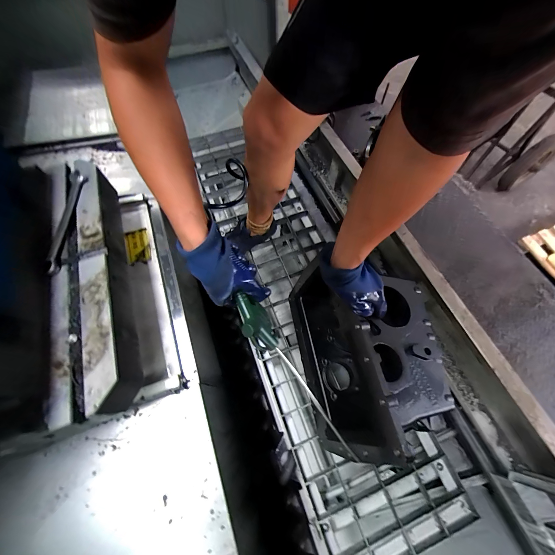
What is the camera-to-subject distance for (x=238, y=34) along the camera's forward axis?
1.083 m

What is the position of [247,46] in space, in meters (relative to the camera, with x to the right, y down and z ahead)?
(-0.130, -0.998, 1.091)

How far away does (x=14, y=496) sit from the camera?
1.494 ft

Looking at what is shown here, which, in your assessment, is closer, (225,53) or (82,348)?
(82,348)

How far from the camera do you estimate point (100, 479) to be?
0.476m

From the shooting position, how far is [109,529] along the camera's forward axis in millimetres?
443

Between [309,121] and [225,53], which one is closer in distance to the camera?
[309,121]

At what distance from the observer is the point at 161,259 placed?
69.7cm

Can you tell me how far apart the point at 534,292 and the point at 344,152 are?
87.5 cm

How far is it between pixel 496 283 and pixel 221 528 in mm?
1137

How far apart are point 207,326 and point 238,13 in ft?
4.233

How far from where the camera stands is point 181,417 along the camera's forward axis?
0.540 metres

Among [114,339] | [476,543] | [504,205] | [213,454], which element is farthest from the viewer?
[504,205]

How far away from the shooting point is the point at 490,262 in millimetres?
987

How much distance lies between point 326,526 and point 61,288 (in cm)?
72.4

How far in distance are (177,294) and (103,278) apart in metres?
0.184

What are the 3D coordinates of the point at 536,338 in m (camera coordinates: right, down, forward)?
(0.877, 0.207, 0.852)

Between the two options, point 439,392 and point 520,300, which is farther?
point 520,300

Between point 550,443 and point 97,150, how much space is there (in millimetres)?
1360

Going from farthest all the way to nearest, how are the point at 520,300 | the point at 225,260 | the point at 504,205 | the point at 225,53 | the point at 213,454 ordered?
the point at 504,205
the point at 225,53
the point at 520,300
the point at 213,454
the point at 225,260

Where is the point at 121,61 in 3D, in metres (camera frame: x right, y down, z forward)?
(-0.160, -0.222, 0.259)

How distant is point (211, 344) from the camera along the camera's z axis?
99.0 cm

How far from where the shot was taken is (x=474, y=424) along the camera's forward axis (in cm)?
59.3
